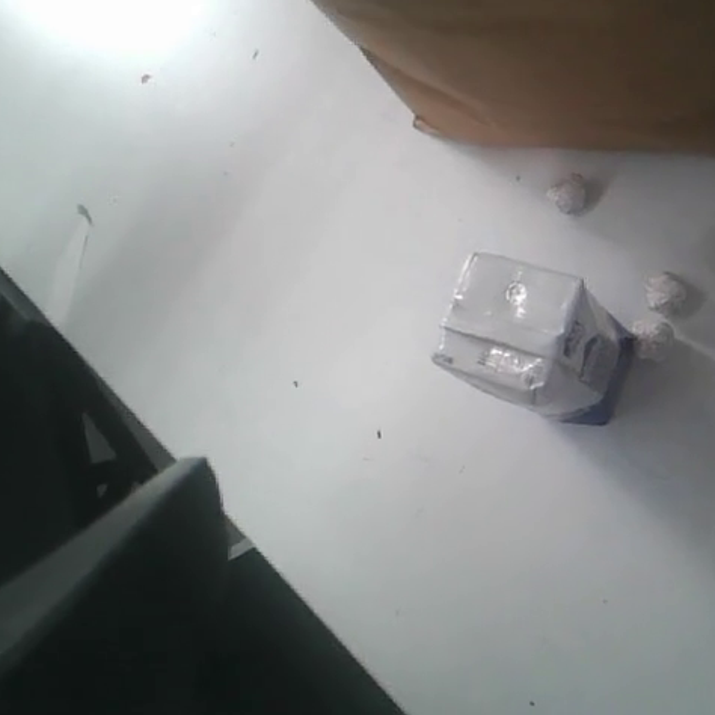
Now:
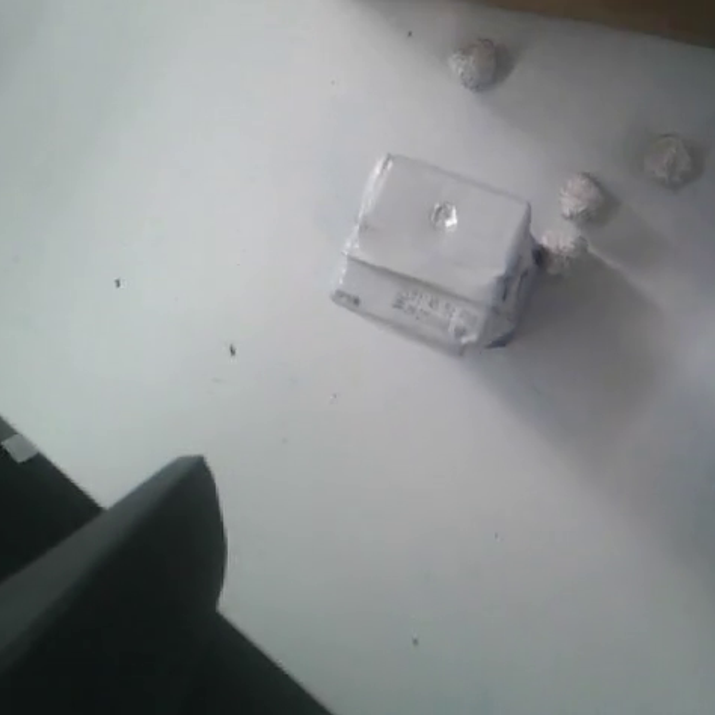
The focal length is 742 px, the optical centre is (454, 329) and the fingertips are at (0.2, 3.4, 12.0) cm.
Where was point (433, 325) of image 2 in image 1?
[508, 375]
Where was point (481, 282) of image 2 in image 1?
[545, 341]
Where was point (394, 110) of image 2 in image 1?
[505, 237]
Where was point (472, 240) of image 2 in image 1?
[538, 309]
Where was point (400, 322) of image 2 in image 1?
[482, 374]
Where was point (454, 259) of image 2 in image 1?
[523, 324]
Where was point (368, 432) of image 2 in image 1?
[488, 504]
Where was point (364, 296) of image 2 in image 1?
[456, 356]
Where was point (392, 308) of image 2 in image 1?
[477, 364]
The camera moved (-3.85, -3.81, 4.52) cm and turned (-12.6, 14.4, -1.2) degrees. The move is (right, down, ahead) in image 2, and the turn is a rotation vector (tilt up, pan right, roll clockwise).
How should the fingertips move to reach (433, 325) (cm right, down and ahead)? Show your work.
Match in image 1: (508, 375)
Lens distortion: small
Corrected for the turn = (508, 375) rotated by (12.6, -14.4, 1.2) degrees = (320, 209)
Disparity in y = 209 - 325 = -116 px
Pixels from centre = 209 - 329 = -120 px
Depth = (focal length × move down - pixels from centre × move ahead) / disparity = (742 × (-3.81) - (-120) × 4.52) / (-116) = (-2827.02 - (-542.4)) / (-116) = -2284.62 / (-116) = 19.7 cm
Right of the camera = (x - centre x) × depth / focal length = (433 - 454) × 19.7 / 742 = -0.6 cm
Down from the camera = (y - centre y) × depth / focal length = (325 - 329) × 19.7 / 742 = -0.1 cm
Offset = (right, down, depth) - fingertips = (-0.6, -0.1, 19.7) - (0.2, 3.4, 12.0) = (-0.8, -3.5, 7.7) cm
Between the fingers? no
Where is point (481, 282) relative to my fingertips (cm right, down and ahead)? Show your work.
Match in image 1: (545, 341)
Lens distortion: small
Corrected for the turn = (545, 341) rotated by (12.6, -14.4, 1.2) degrees = (358, 175)
Disparity in x = 358 - 481 = -123 px
Pixels from centre = 358 - 454 = -96 px
Depth = (focal length × move right - pixels from centre × move ahead) / disparity = (742 × (-3.85) - (-96) × 4.52) / (-123) = (-2856.7 - (-433.92)) / (-123) = -2422.78 / (-123) = 19.7 cm
Right of the camera = (x - centre x) × depth / focal length = (481 - 454) × 19.7 / 742 = 0.7 cm
Down from the camera = (y - centre y) × depth / focal length = (282 - 329) × 19.7 / 742 = -1.2 cm
Offset = (right, down, depth) - fingertips = (0.7, -1.2, 19.7) - (0.2, 3.4, 12.0) = (0.5, -4.6, 7.7) cm
Between the fingers? no
